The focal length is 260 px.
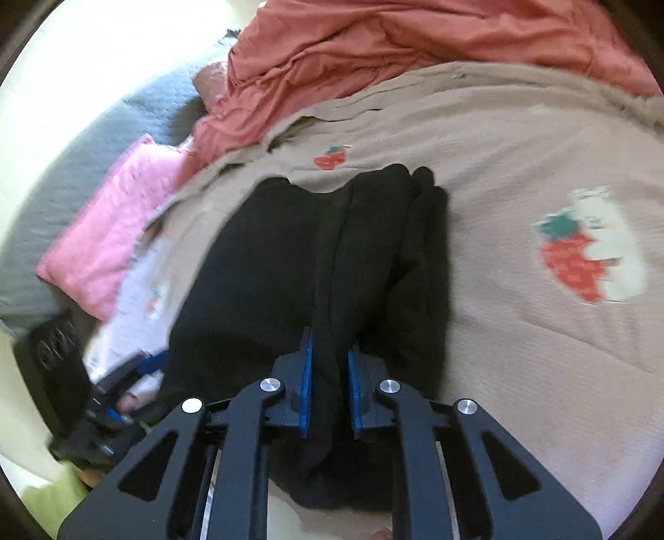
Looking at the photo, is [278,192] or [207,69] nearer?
[278,192]

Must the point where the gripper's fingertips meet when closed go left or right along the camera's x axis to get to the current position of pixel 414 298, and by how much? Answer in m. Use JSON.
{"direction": "right", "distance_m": 0.041}

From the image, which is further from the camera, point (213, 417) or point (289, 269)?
point (289, 269)

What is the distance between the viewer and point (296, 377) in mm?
86

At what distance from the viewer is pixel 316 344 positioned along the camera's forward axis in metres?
0.11

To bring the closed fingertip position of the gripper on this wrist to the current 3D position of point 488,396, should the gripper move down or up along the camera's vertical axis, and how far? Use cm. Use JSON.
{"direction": "down", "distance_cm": 2.7}

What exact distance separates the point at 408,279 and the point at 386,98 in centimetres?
33.8

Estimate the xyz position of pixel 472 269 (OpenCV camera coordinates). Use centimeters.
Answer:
(9.3, -0.3, 14.8)

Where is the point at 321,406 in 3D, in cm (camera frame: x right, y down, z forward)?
(-0.3, 5.6, 9.6)

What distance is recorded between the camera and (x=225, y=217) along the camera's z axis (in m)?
0.39

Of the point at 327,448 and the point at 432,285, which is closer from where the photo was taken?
the point at 327,448

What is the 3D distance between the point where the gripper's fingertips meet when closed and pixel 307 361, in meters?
0.04

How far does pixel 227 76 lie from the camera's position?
49.3 centimetres

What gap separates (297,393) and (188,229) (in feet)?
1.64

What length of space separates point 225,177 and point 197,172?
1.063ft

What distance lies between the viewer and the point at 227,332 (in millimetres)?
142

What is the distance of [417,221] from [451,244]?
4.5 centimetres

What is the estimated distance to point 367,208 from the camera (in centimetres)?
14.5

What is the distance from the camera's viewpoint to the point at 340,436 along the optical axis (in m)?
0.10

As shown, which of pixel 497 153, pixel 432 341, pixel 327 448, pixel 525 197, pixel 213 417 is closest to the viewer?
pixel 213 417

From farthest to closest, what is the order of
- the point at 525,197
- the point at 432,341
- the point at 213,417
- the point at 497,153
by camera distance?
the point at 497,153, the point at 525,197, the point at 432,341, the point at 213,417

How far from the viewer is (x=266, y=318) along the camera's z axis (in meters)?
0.14

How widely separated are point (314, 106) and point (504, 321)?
17.08 inches

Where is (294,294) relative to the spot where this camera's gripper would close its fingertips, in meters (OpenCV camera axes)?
(-0.021, -0.024, 0.018)

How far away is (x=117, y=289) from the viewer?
22.12 inches

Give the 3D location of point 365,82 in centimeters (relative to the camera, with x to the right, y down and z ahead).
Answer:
(6.8, -35.8, 37.5)

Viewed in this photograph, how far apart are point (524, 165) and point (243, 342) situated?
254 mm
